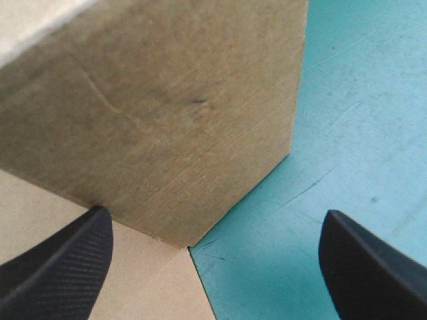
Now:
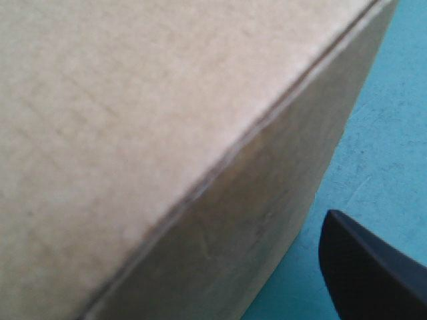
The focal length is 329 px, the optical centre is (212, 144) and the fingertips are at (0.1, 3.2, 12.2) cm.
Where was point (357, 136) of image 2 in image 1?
[352, 65]
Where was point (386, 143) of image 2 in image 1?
[379, 73]
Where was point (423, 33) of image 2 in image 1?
out of view
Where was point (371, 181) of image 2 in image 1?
[359, 107]
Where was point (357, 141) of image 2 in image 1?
[352, 69]
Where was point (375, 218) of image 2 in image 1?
[356, 140]
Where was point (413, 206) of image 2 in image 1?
[395, 131]
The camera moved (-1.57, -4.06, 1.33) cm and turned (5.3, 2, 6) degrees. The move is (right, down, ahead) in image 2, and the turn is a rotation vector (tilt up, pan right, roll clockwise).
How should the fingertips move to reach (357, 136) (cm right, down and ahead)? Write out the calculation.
Same point in image 1: (352, 65)
Lens distortion: small
Without the rotation = (352, 65) rotated by (-5.3, -2, -6) degrees = (329, 84)
Shift in y = 84 - 136 = -52 px
Pixels from centre = 84 - 144 = -60 px
Depth = (focal length * move down - pixels from centre * move ahead) / shift = (329 * (-4.06) - (-60) * 1.33) / (-52) = (-1335.74 - (-79.8)) / (-52) = -1255.94 / (-52) = 24.2 cm
Right of the camera: about 10.5 cm
Down from the camera: about -0.6 cm
Offset = (right, down, depth) - fingertips = (10.5, -0.6, 24.2) - (0.1, 3.2, 12.2) = (10.4, -3.8, 12.0) cm
If I closed now, would that point be between the fingertips? no
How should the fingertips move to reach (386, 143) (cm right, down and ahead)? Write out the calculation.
Same point in image 1: (379, 73)
Lens distortion: small
Without the rotation = (379, 73) rotated by (-5.3, -2, -6) degrees = (356, 89)
Shift in y = 89 - 143 = -54 px
Pixels from centre = 89 - 144 = -55 px
Depth = (focal length * move down - pixels from centre * move ahead) / shift = (329 * (-4.06) - (-55) * 1.33) / (-54) = (-1335.74 - (-73.15)) / (-54) = -1262.59 / (-54) = 23.4 cm
Right of the camera = (x - centre x) * depth / focal length = (386 - 212) * 23.4 / 329 = 12.4 cm
Down from the camera = (y - centre y) * depth / focal length = (143 - 144) * 23.4 / 329 = -0.1 cm
Offset = (right, down, depth) - fingertips = (12.4, -0.1, 23.4) - (0.1, 3.2, 12.2) = (12.3, -3.3, 11.2) cm
If I closed now, would that point be between the fingertips? no
